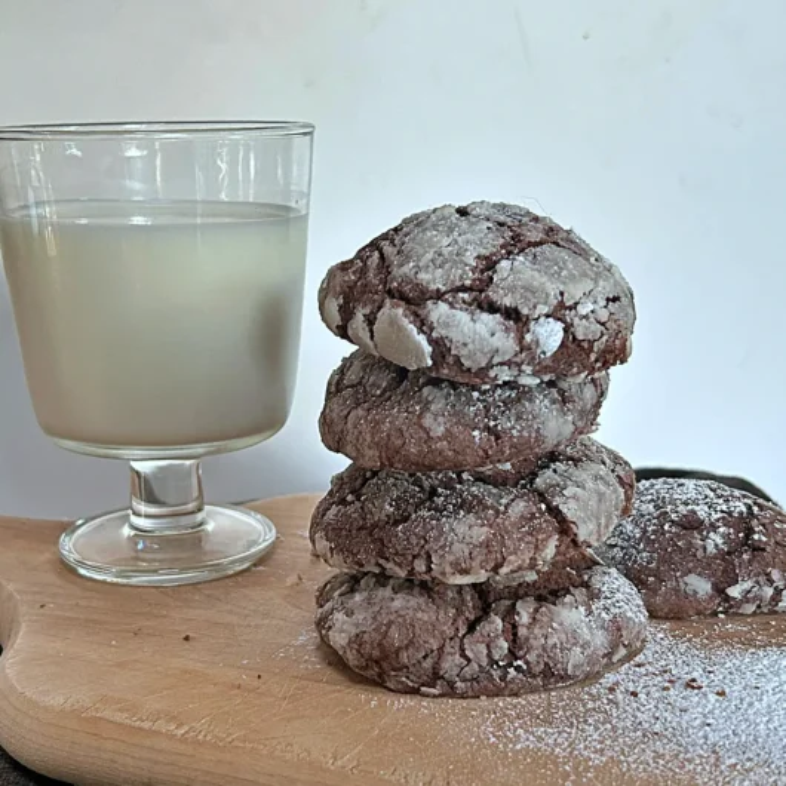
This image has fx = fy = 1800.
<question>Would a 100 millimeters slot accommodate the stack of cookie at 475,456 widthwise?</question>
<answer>yes</answer>
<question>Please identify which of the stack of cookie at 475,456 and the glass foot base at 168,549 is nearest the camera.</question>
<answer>the stack of cookie</answer>
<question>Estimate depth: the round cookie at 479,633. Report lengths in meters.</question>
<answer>0.385 meters</answer>
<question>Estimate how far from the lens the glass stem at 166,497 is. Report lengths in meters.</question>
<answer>0.478 meters</answer>
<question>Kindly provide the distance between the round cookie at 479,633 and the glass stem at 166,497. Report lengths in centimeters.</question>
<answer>12.4 centimeters</answer>
